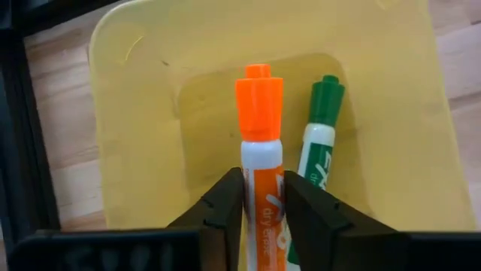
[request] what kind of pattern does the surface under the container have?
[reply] wood grain
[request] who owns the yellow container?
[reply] can't tell from the photo
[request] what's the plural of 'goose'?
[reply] geese
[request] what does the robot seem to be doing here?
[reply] moving markers into or out of a bin
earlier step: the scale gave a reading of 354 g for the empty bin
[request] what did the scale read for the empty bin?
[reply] the scale read 354 g for the empty bin.
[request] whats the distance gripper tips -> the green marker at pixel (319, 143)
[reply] 3.9 centimetres
